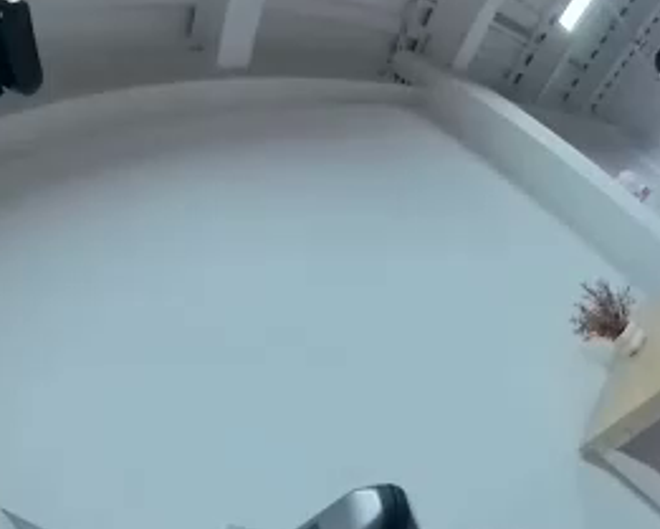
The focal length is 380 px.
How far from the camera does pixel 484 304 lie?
44.74 inches

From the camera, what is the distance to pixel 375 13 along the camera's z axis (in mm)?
2230

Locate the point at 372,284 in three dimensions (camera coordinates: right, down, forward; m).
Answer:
(0.116, 0.055, 1.086)

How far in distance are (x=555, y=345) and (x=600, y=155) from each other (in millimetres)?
3941

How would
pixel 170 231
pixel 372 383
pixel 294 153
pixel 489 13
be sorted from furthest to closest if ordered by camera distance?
pixel 489 13 > pixel 294 153 > pixel 170 231 > pixel 372 383

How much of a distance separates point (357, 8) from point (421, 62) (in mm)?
552

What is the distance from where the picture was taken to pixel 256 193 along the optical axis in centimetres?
128.1

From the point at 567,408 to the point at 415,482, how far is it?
54.7 cm

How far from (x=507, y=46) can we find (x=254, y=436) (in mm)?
3816

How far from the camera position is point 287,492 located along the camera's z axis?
0.616m

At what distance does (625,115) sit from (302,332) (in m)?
6.936

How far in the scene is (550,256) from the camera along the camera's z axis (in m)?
1.526

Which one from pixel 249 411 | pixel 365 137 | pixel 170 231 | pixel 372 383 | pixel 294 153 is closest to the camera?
pixel 249 411

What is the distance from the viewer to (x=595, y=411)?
0.848 m

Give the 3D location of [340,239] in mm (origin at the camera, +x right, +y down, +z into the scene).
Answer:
(29, -76, 1207)

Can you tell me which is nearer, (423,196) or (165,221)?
(165,221)

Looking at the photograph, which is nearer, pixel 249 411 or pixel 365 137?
pixel 249 411

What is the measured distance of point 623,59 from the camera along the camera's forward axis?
4.529m

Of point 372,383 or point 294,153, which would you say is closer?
point 372,383

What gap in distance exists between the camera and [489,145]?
86.44 inches

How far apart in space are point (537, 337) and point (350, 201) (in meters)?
0.790

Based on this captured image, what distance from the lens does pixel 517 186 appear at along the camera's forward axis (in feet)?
6.654

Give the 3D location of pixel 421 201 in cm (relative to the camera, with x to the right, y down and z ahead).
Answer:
(34.8, -26.0, 154.0)
